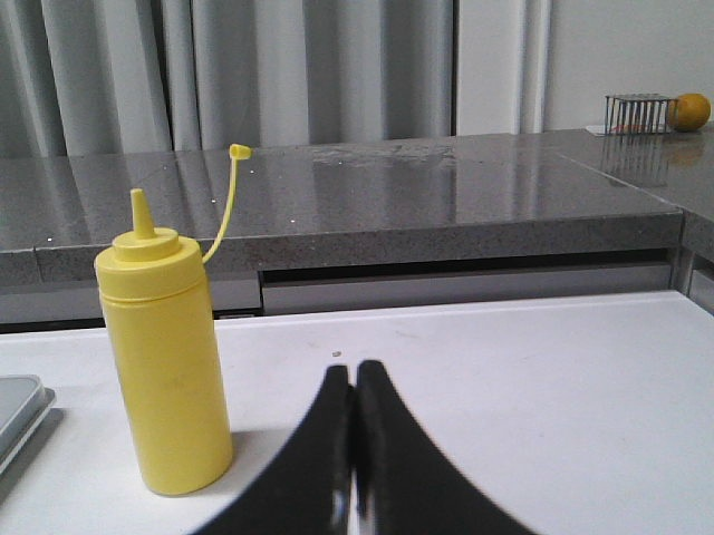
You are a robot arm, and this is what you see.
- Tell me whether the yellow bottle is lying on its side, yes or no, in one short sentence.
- No, the yellow bottle is standing upright.
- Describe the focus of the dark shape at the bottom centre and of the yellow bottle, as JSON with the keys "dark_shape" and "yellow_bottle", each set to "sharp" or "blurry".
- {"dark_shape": "blurry", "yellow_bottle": "sharp"}
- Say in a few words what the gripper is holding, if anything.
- Nothing
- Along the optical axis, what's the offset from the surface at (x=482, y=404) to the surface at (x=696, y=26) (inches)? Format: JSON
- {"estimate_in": 25.7}
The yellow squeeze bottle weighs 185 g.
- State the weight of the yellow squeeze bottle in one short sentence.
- The yellow squeeze bottle weighs 185 g.
